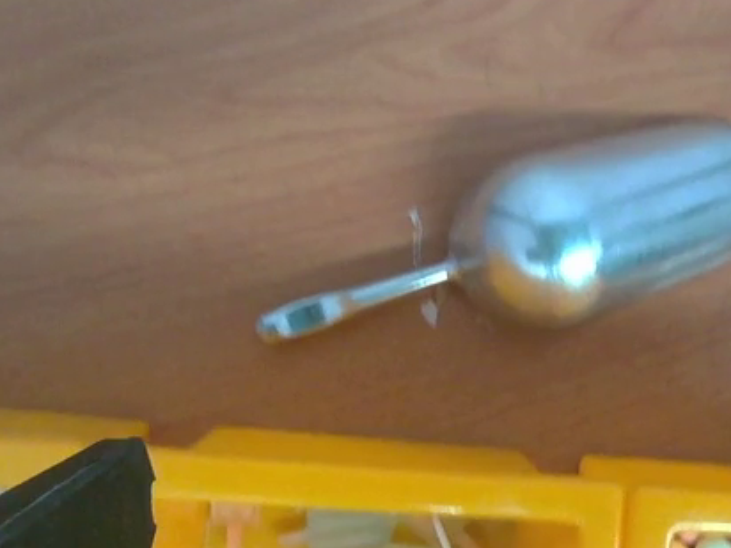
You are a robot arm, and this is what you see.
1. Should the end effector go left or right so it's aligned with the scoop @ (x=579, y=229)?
right
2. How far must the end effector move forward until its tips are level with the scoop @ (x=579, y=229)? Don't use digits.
twelve centimetres
